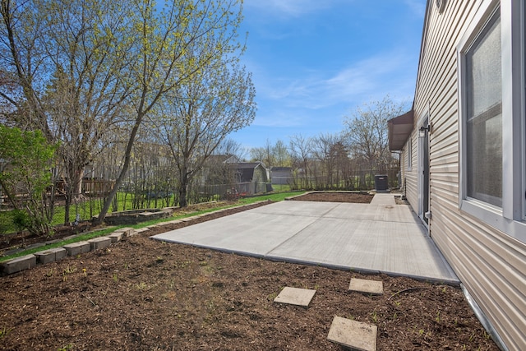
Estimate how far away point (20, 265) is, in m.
2.889
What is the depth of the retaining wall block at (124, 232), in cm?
435.5
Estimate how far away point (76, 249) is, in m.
3.467
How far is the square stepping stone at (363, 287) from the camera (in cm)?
236.9
